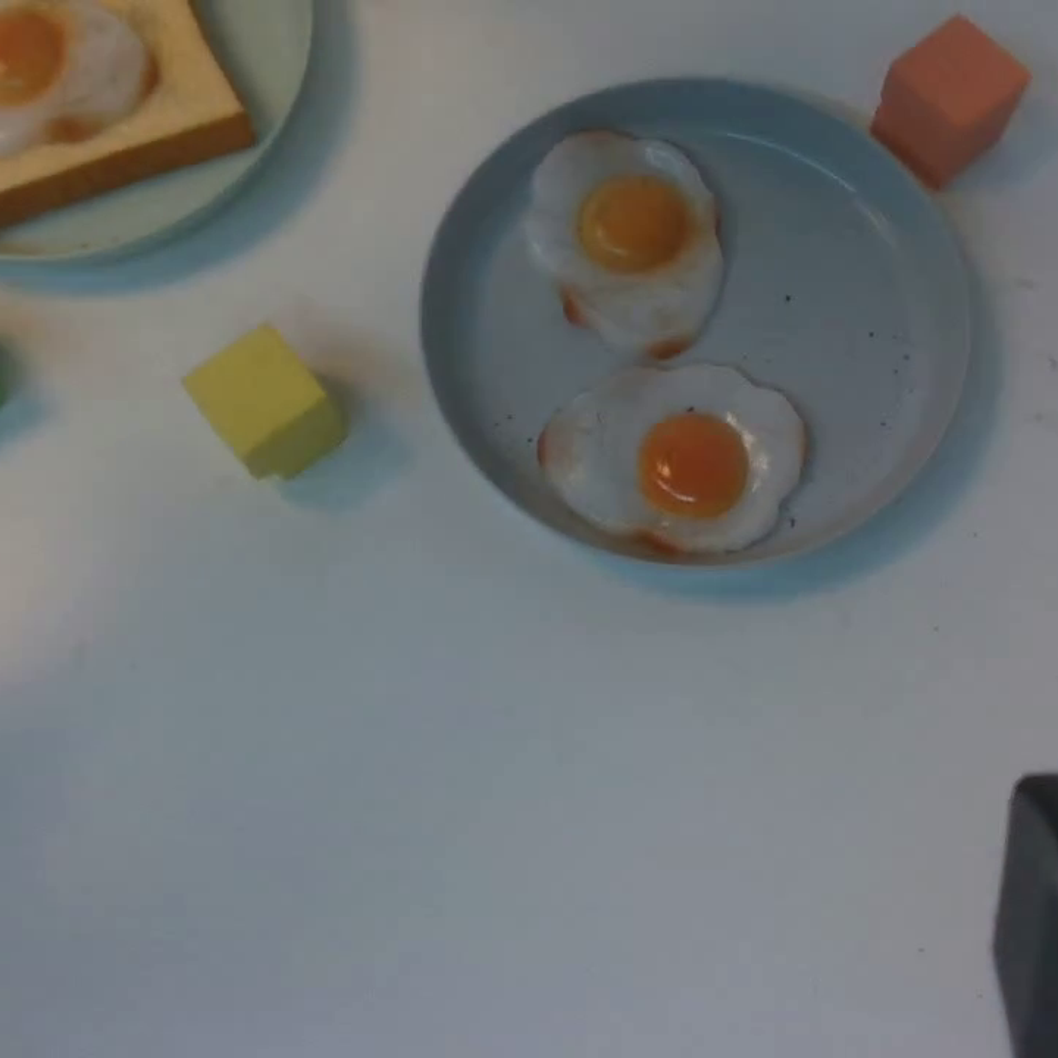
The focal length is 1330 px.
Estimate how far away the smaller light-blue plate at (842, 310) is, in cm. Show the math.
Real span ≈ 18.7 cm
Edges: (422, 321), (972, 321)
Span in the image = 972 − 422 = 550 px
Depth = focal length × real span / span in the image = 1330 × 18.7 / 550 = 45.2 cm
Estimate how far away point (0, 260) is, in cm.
46.9
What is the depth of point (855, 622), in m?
0.438
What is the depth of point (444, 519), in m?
0.452
